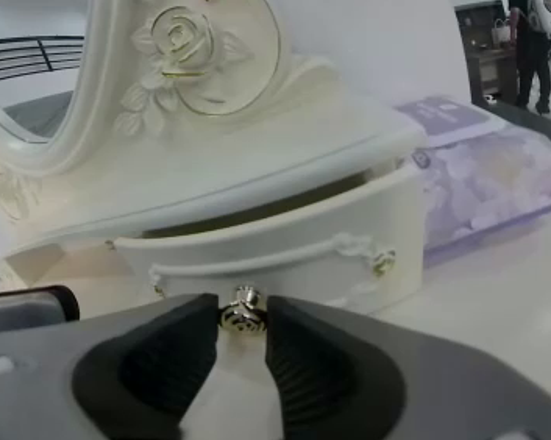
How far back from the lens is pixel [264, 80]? 185 mm
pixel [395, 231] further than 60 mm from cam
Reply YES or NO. YES
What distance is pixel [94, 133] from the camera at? 218 mm
